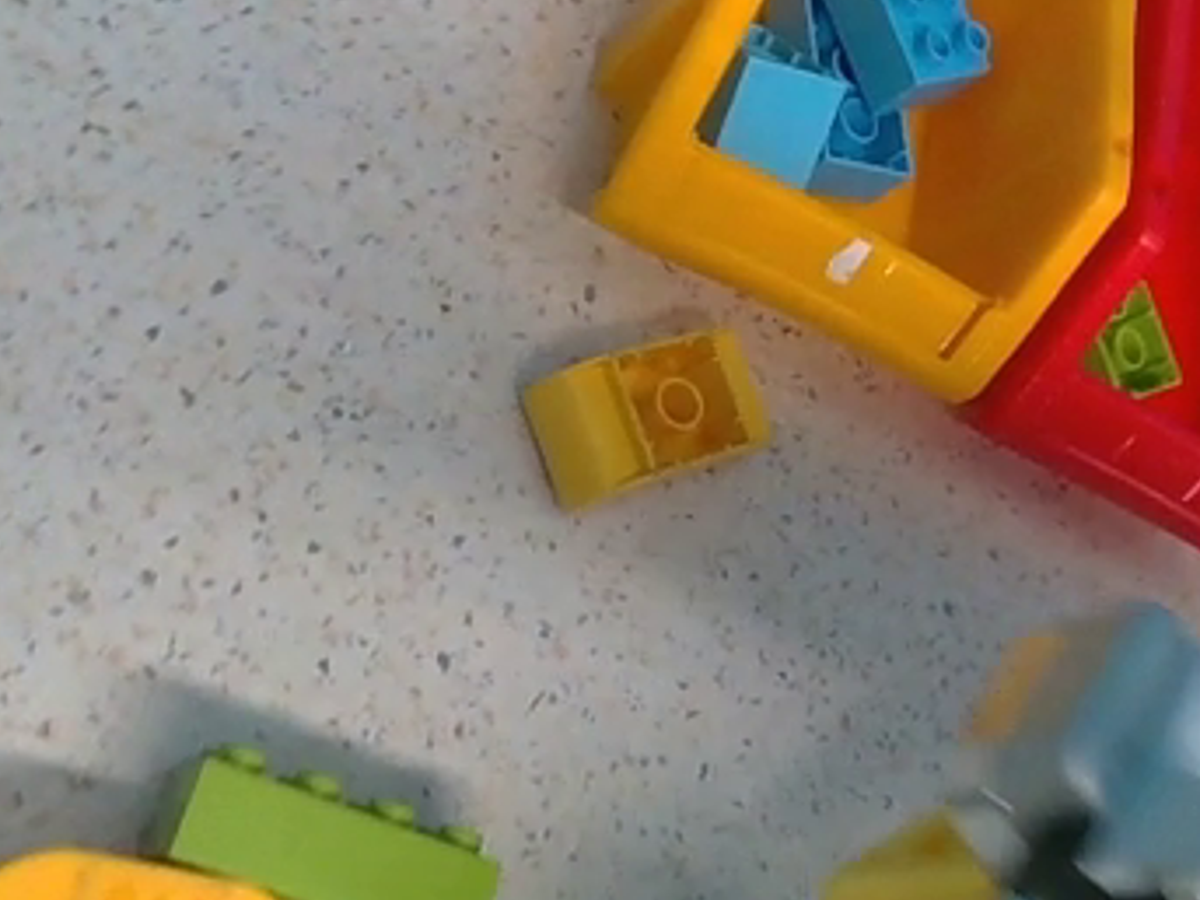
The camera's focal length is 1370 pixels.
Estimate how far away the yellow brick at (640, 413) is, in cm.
35.0
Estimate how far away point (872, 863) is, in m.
0.29
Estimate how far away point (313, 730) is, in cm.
29.3
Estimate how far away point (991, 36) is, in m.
0.40
